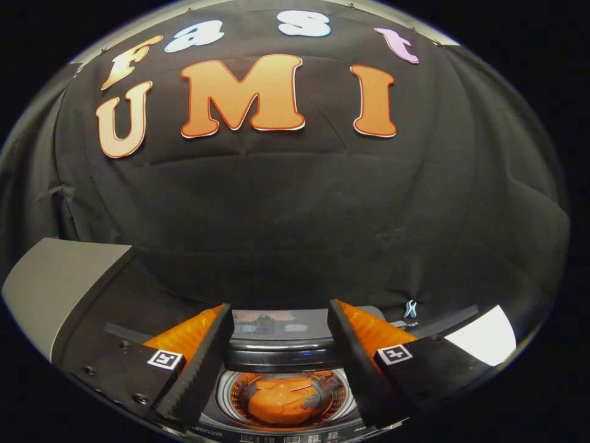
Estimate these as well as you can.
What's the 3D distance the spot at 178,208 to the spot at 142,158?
Approximately 25.9 cm
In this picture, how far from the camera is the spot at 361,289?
Approximately 85.8 cm
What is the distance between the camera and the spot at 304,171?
Approximately 59.8 cm
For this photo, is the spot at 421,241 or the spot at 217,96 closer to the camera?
The spot at 217,96
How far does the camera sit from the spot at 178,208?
Approximately 60.1 cm
